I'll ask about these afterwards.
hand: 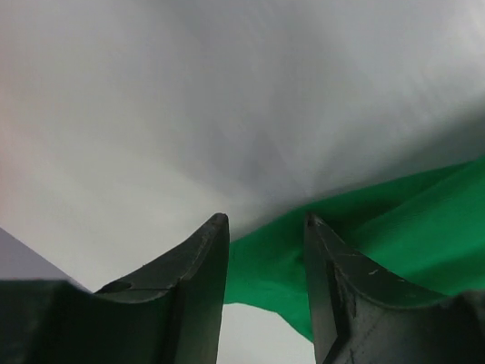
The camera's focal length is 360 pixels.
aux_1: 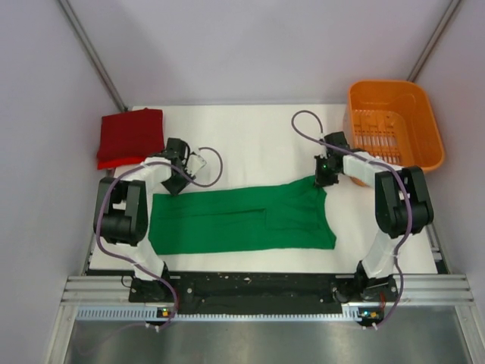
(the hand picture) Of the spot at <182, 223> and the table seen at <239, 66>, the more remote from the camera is the spot at <182, 223>.
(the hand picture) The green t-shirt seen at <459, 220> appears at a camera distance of 116 mm.
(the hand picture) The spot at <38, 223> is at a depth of 262 mm.
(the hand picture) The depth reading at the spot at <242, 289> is 192 mm.
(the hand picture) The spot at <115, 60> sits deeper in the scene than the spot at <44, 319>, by 102 mm.
